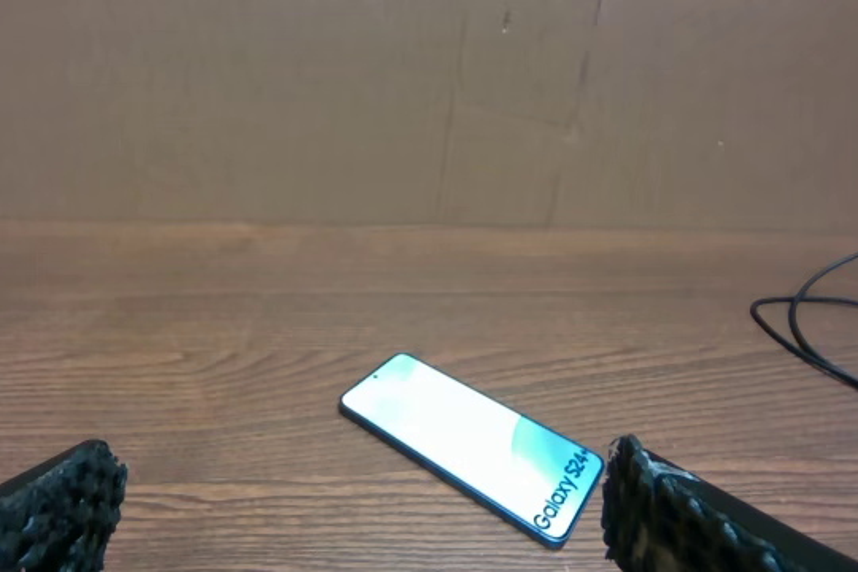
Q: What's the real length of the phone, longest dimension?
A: 15.8 cm
